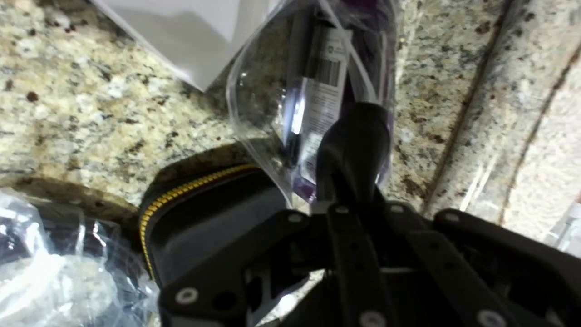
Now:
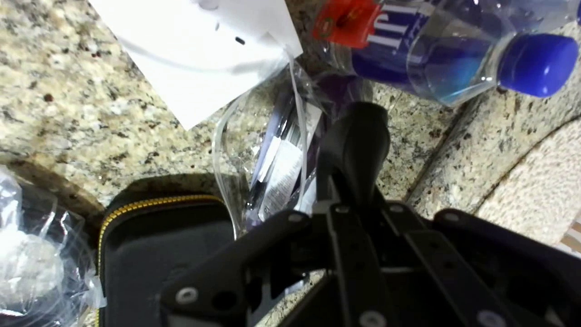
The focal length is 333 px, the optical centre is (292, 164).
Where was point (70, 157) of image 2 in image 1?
[81, 161]
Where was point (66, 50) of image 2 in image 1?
[32, 31]
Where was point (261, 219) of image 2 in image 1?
[306, 178]
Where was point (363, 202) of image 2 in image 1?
on the gripper
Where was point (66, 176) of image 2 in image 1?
[84, 184]
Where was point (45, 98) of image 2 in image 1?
[29, 98]
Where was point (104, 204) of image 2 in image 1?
[136, 204]
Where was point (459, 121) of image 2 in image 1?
[512, 3]
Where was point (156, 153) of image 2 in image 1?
[175, 133]
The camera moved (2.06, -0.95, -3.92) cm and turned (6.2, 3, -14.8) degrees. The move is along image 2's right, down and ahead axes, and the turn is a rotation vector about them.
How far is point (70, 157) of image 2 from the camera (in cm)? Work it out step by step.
Same point in image 1: (81, 161)
Lens distortion: small
Corrected for the turn = (81, 161) rotated by (-6.2, -3, 14.8) degrees = (60, 139)
Disparity in y = 139 - 157 = -18 px
Pixels from centre = 139 - 164 = -25 px
Depth = (focal length * move down - pixels from centre * move ahead) / disparity = (333 * (-0.95) - (-25) * (-3.92)) / (-18) = (-316.35 - 98) / (-18) = -414.35 / (-18) = 23.0 cm
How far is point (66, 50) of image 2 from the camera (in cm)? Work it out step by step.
Same point in image 1: (32, 31)
Lens distortion: small
Corrected for the turn = (32, 31) rotated by (-6.2, -3, 14.8) degrees = (55, 4)
Disparity in y = 4 - 50 = -46 px
Pixels from centre = 4 - 164 = -160 px
Depth = (focal length * move down - pixels from centre * move ahead) / disparity = (333 * (-0.95) - (-160) * (-3.92)) / (-46) = (-316.35 - 627.2) / (-46) = -943.55 / (-46) = 20.5 cm
